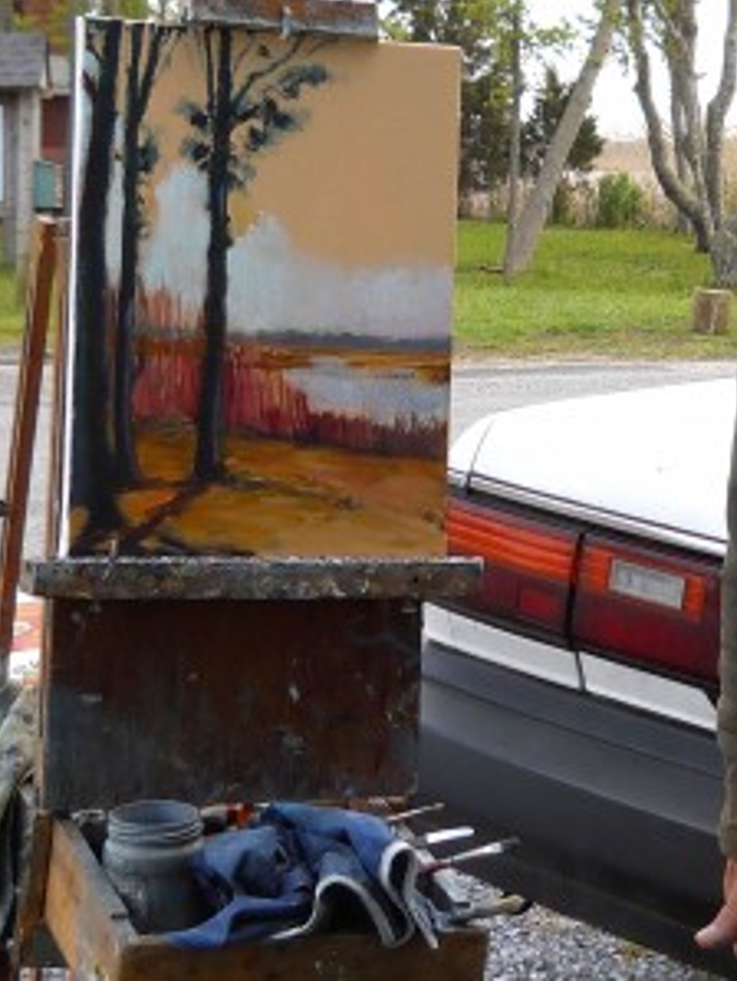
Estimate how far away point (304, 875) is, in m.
2.436
